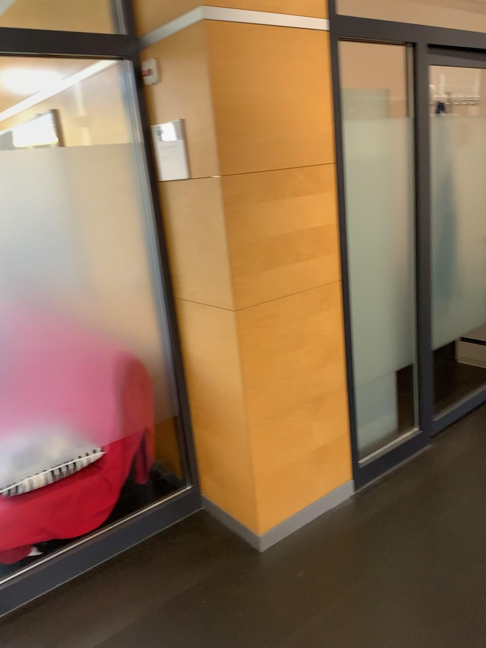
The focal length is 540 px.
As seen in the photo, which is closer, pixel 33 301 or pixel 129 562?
pixel 33 301

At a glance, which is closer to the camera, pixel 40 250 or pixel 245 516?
pixel 40 250

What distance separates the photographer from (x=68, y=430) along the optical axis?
7.39 feet

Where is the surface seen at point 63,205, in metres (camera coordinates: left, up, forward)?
(0.69, 0.43, 2.08)

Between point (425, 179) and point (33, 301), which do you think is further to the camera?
point (425, 179)

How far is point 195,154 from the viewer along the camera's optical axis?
193cm

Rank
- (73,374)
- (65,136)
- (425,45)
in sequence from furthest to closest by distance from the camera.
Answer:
1. (65,136)
2. (425,45)
3. (73,374)

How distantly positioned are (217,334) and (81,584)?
120cm

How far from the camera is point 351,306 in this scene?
106 inches

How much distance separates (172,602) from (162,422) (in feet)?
2.85

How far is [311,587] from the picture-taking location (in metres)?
2.07

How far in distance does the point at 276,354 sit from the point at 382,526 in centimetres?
91

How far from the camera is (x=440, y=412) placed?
3232 millimetres

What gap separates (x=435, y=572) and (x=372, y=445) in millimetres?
940

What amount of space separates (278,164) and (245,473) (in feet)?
4.14

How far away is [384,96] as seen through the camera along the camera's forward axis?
2533mm

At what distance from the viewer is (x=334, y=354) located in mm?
2488

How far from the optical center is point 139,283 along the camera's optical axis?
234 cm

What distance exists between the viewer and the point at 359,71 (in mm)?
2475

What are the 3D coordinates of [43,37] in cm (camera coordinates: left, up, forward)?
(74, 103, 199)

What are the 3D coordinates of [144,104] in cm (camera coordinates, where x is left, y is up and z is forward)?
(38, 84, 212)

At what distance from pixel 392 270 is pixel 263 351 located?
94 cm

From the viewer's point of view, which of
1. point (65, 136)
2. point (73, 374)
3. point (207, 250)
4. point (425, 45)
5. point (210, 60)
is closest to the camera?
point (210, 60)
